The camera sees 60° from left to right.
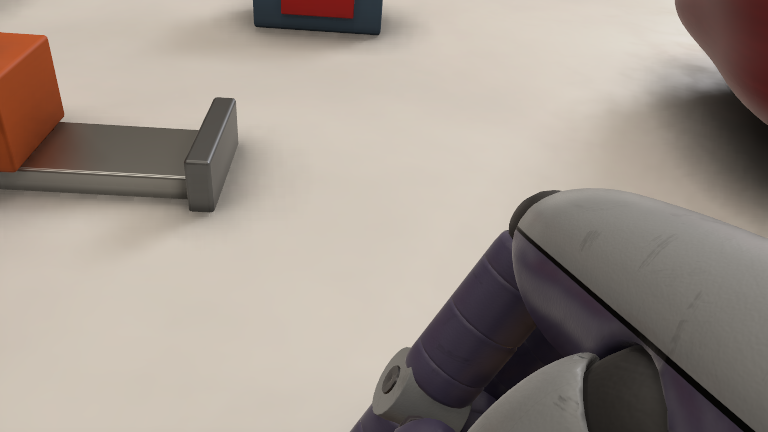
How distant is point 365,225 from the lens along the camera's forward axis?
31.2 centimetres

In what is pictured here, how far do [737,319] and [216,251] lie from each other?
0.245 metres

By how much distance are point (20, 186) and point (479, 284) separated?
261mm

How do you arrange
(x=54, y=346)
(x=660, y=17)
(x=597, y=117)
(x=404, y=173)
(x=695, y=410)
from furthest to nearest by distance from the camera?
(x=660, y=17)
(x=597, y=117)
(x=404, y=173)
(x=54, y=346)
(x=695, y=410)

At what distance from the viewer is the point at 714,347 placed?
0.069 metres

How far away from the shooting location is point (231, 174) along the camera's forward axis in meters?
0.341

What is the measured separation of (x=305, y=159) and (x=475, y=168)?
93 mm

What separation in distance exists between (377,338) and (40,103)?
0.207m

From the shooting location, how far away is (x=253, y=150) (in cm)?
36.3

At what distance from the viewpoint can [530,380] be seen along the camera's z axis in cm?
8.8

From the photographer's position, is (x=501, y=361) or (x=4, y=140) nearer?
(x=501, y=361)

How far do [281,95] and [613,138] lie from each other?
0.209m

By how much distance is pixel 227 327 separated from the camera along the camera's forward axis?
0.824ft

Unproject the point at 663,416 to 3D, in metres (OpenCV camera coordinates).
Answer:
(0.031, 0.022, 0.074)

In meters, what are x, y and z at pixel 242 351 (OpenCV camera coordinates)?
(-0.052, 0.049, 0.242)

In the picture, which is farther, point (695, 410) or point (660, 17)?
point (660, 17)

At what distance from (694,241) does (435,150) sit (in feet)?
0.962

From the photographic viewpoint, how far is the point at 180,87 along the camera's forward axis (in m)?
0.422

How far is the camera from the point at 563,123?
1.376ft

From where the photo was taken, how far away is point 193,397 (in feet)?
0.732

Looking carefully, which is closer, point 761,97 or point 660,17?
point 761,97

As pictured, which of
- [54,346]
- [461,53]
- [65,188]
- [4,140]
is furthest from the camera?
[461,53]

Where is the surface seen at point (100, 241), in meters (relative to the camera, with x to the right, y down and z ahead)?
(-0.123, 0.011, 0.288)
